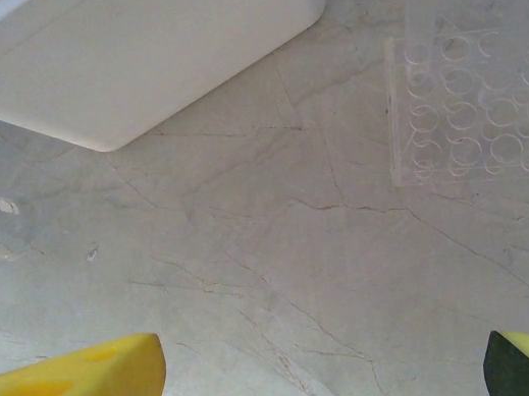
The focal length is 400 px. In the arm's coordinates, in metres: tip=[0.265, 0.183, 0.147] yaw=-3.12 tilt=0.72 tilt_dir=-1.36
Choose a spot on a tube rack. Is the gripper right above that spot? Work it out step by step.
Tube rack: at (517, 100)
Going straight down, the gripper lands at: (363, 323)
Error right in the picture ≈ 0.093 m
Error up in the picture ≈ 0.124 m
Picture right, in the arm's axes = (cos(yaw), sin(yaw)) = (cos(-3.12), sin(-3.12)) = (-1.000, -0.022)
Picture up, in the arm's axes = (-sin(yaw), cos(yaw)) = (0.022, -1.000)
Move = error right * picture right + error up * picture up = 0.093 * (-1.000, -0.022) + 0.124 * (0.022, -1.000) = (-0.090, -0.126) m
Target = tip + move = (0.265, 0.183) + (-0.090, -0.126) = (0.175, 0.057) m
Distance to move = sqrt((-0.090)^2 + (-0.126)^2) = 0.155 m
Lined up (within 0.02 m)? 0.155 >= 0.02, so no
